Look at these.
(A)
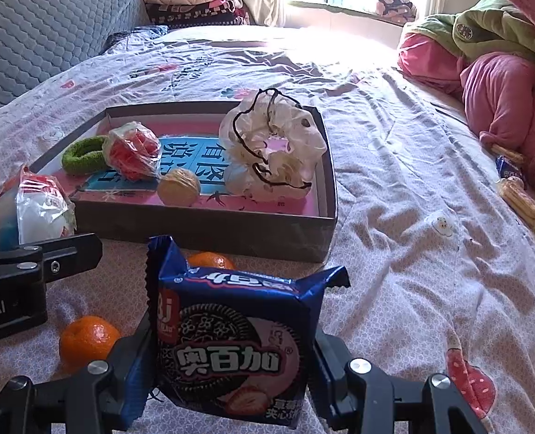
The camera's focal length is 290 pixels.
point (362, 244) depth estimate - 210 mm.
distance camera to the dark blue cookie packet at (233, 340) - 84 mm.
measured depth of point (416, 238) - 221 mm.
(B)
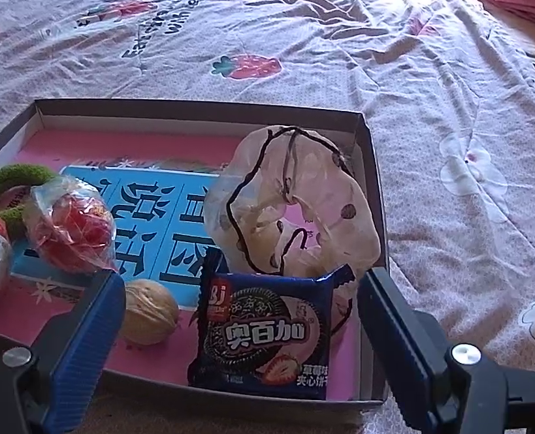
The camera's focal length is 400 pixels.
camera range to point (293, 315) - 170 mm.
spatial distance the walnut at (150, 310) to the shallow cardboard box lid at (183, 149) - 164 mm.
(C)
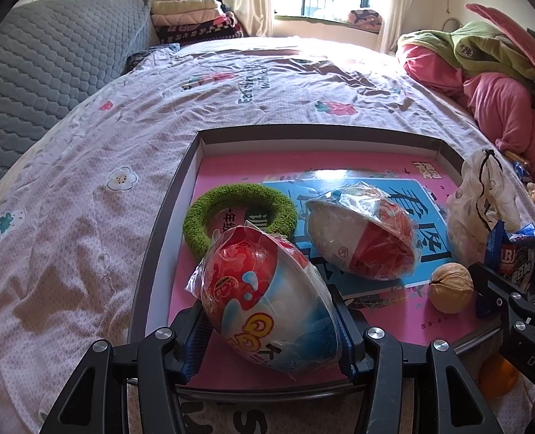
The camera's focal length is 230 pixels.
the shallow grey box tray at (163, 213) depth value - 143 mm.
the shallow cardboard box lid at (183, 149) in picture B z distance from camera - 312 mm.
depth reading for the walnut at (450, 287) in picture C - 98 mm.
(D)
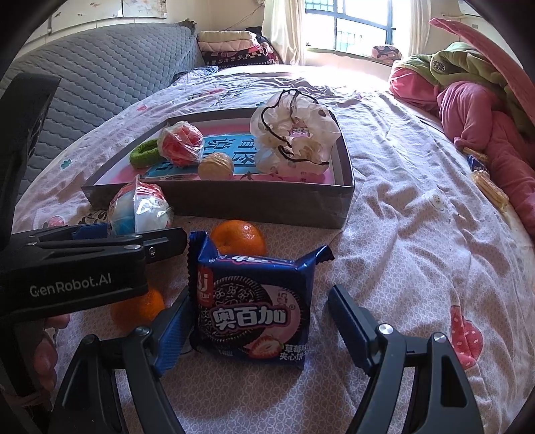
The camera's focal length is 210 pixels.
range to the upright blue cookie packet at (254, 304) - 87 mm.
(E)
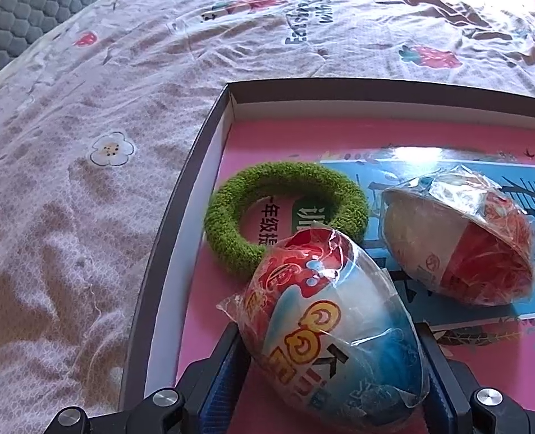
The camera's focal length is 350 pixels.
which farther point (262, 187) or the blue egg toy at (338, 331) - Point (262, 187).
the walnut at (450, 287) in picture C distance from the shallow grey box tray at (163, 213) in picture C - 188 mm.
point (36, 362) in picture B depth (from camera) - 72 mm.
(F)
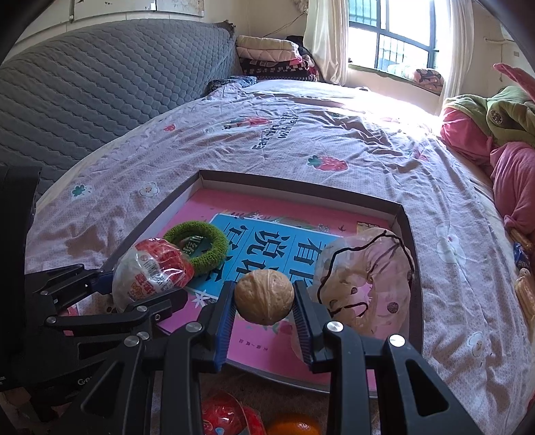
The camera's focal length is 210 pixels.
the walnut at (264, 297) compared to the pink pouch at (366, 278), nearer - The walnut.
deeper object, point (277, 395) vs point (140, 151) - Point (140, 151).
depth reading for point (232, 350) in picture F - 140 mm.
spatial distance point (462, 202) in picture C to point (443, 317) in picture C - 83 mm.
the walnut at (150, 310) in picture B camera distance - 181 mm.
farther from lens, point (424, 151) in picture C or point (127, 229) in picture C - Point (424, 151) in picture C.
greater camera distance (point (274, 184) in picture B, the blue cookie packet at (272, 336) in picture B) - Point (274, 184) in picture B.
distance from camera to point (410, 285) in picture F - 112 mm.
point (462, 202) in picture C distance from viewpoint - 120 mm.
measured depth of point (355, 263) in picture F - 146 mm.
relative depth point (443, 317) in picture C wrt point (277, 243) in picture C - 22 mm.
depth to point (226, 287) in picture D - 87 mm.
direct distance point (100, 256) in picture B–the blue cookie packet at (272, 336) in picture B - 103 mm.
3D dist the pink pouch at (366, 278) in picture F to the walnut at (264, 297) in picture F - 87 mm.
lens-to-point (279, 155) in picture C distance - 228 mm.
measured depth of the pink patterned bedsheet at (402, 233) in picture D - 148 mm.
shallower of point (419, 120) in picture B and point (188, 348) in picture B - Point (188, 348) in picture B.
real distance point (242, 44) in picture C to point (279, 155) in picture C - 1018 mm.
